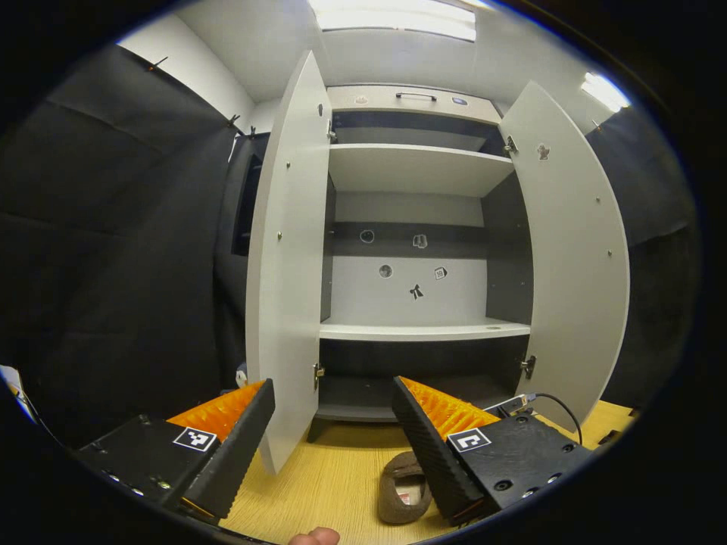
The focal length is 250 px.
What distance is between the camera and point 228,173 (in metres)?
0.991

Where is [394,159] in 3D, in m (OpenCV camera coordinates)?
(0.084, -0.321, 0.544)

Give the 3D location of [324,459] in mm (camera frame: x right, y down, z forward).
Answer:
(-66, 425, 342)

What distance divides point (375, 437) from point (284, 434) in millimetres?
296

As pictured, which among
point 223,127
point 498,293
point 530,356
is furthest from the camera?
point 223,127

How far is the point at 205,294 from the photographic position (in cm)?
82.1

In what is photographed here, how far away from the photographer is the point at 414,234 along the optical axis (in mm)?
721

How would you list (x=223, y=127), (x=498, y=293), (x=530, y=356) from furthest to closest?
1. (x=223, y=127)
2. (x=498, y=293)
3. (x=530, y=356)

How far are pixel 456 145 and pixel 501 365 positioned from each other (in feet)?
2.558

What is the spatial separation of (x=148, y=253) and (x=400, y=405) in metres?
0.879

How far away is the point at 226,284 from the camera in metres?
0.865

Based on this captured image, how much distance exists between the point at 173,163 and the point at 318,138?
0.722m

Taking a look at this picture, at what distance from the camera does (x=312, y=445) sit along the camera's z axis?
385 mm

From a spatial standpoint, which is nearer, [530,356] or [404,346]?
[530,356]

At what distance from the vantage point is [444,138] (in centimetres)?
64.8

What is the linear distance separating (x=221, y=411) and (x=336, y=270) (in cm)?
64.3

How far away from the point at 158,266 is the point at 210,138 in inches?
30.33

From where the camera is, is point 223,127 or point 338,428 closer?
point 338,428

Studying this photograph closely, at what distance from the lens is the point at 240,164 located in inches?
39.71

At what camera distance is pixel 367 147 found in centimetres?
50.3

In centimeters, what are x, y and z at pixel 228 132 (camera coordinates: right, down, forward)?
(-72.5, -90.0, 97.3)

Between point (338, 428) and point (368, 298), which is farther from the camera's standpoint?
point (368, 298)

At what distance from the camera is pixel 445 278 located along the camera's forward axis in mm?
721
